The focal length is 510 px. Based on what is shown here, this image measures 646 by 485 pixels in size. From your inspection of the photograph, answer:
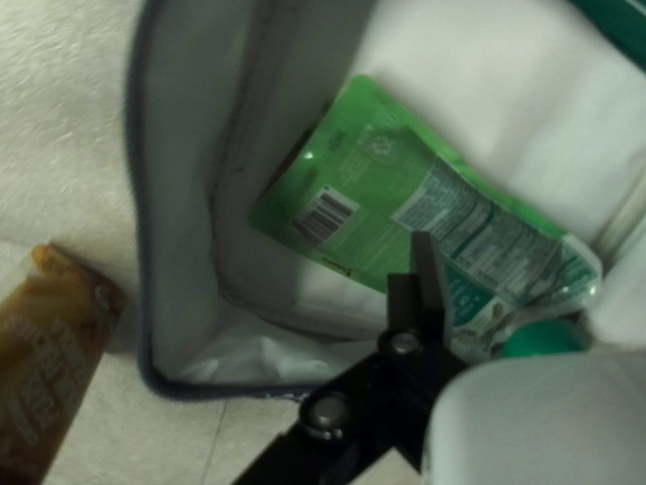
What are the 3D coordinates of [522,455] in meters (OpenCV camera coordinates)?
(0.027, 0.029, 0.067)

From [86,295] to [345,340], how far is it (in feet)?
0.384

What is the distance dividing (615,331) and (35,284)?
234 millimetres

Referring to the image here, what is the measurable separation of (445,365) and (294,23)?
0.140 metres

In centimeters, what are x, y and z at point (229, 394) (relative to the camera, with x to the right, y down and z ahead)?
(-2.9, 4.7, 16.1)

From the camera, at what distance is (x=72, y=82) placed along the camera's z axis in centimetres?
19.7

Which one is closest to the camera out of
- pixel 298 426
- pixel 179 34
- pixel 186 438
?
pixel 298 426

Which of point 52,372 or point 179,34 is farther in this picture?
point 52,372

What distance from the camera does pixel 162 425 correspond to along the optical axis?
28.6 centimetres

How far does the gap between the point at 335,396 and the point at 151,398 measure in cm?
20.3

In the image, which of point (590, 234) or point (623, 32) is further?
point (590, 234)

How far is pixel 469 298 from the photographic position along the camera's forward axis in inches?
8.17

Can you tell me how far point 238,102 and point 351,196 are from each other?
0.057 metres

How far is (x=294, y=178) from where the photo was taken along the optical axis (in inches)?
7.27

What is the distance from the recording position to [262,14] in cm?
18.4

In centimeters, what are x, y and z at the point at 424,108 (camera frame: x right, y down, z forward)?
(4.1, -5.4, 20.2)

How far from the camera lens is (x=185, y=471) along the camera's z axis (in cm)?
30.5

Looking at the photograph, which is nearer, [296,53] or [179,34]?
[179,34]

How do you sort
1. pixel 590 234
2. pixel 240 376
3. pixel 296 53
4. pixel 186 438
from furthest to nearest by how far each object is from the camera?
pixel 186 438, pixel 590 234, pixel 296 53, pixel 240 376

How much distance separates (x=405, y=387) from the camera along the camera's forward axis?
99 mm

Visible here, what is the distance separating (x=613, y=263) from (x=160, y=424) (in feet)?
0.800

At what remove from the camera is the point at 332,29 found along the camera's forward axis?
0.612 feet

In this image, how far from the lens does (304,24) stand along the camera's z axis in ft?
0.611
